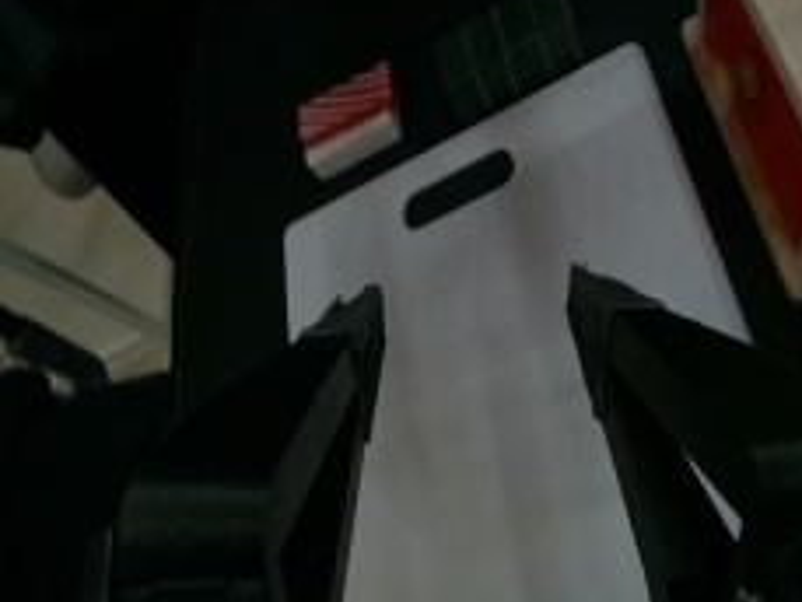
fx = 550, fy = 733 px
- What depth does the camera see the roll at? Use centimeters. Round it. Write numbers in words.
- Thirty-seven centimetres.
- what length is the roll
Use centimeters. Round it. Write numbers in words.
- Nine centimetres.
